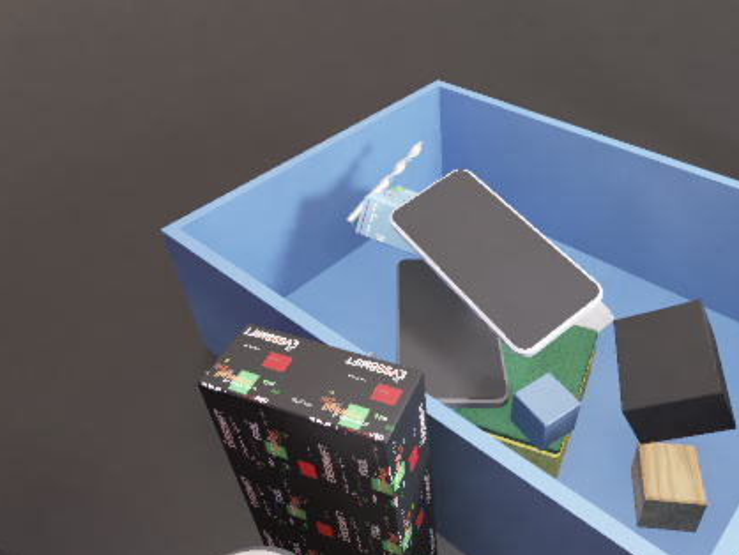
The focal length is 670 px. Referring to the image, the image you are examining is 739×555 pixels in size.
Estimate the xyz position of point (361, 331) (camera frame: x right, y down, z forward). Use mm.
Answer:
(-6, 44, 553)

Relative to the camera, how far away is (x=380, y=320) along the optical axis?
56.0cm

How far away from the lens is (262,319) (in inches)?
17.16

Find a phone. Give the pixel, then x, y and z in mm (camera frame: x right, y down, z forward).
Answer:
(495, 262), at (87, -10, 452)

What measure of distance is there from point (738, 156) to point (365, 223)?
457 mm

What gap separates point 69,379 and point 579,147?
1.478 feet

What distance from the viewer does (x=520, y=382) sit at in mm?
443

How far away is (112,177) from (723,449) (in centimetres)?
67.5

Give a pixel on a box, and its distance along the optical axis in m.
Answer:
(331, 460), 0.298 m

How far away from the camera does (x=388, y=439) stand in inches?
10.66

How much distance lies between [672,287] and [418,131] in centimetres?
27.0

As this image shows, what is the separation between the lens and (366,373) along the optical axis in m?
0.30

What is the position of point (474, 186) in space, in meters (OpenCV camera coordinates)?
(0.079, -0.068, 0.493)

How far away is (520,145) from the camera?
1.922ft

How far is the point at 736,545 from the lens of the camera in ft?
0.88

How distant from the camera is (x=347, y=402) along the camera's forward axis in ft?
0.94
